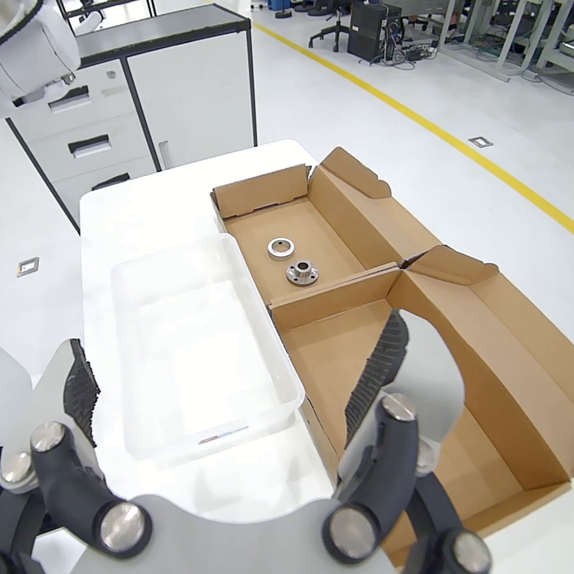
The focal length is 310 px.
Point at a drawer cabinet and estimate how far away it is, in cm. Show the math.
Pixel: (106, 143)
Edge pixels: (29, 156), (250, 50)
Size in the image = √((250 − 29)² + (156 − 50)²) = 245 px
Actual size ≈ 75.1 cm
Distance from the camera = focal length × actual size / size in the image = 310 × 75.1 / 245 = 95.0 cm
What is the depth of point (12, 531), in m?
0.07
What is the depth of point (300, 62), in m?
3.04
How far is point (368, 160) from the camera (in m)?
1.94
